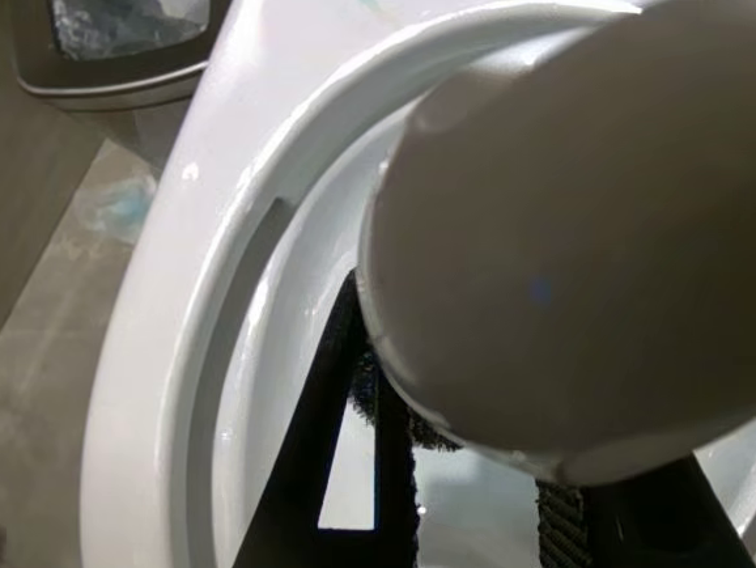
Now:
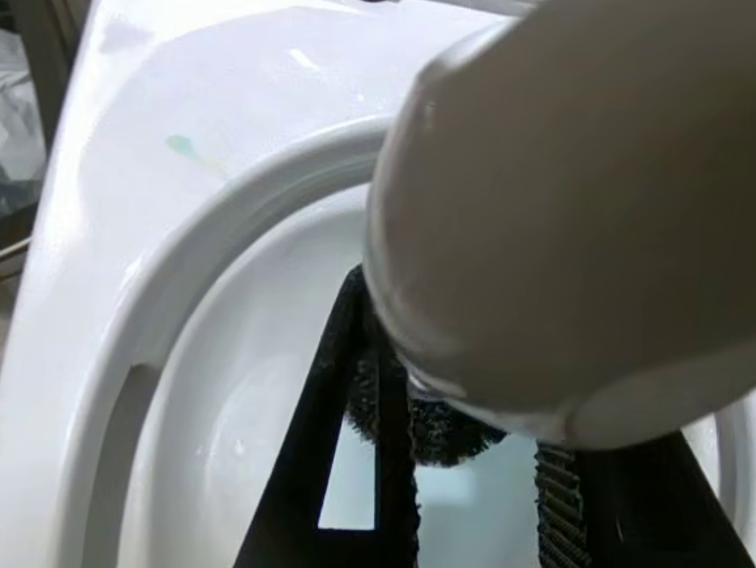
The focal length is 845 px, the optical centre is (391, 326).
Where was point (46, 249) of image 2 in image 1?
[220, 72]
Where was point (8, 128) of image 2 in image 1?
out of view
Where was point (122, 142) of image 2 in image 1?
out of view
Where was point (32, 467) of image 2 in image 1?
[176, 268]
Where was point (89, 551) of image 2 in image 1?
[208, 357]
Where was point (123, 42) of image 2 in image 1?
out of view
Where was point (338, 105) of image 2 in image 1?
out of view
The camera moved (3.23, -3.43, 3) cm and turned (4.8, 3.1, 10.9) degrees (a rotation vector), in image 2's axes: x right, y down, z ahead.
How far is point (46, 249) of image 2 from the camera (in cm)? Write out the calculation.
Match in image 1: (220, 72)
Lens distortion: small
With the camera's turn undone = (220, 72) rotated by (-4.8, -3.1, -10.9) degrees = (138, 185)
Parallax in x = 138 - 46 = 92 px
Pixels from centre = 138 - 391 = -253 px
Depth = (focal length * move right - pixels from centre * move ahead) / parallax = (845 * 3.23 - (-253) * 3) / 92 = (2729.35 - (-759)) / 92 = 3488.35 / 92 = 37.9 cm
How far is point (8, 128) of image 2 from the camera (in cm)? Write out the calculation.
Match in image 1: out of view, so can't triangulate
Depth by eye ~ 60.1 cm
